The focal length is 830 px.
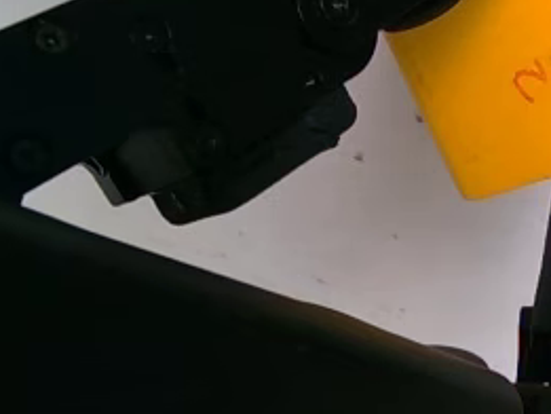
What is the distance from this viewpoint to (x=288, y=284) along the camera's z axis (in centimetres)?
32.5

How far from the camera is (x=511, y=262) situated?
1.029 ft

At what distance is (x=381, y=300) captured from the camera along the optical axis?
12.90 inches

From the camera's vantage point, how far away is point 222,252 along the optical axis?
1.038ft

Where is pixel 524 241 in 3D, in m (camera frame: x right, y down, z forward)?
(0.095, 0.014, 0.308)

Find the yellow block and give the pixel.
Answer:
(539,70)

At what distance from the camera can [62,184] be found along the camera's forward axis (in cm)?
30.0

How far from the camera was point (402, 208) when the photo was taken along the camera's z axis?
11.81 inches

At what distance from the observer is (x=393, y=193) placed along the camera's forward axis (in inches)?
11.67

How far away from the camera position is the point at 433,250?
12.26 inches
